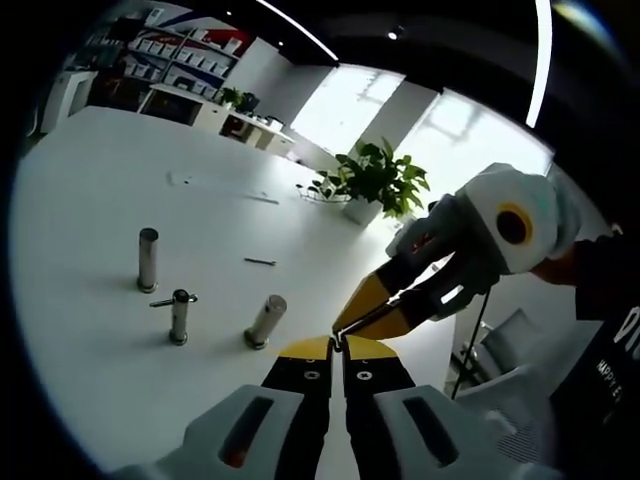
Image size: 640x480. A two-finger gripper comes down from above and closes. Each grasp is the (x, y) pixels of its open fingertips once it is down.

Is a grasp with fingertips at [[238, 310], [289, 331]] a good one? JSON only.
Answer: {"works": true}

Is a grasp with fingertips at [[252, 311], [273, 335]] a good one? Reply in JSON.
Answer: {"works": true}

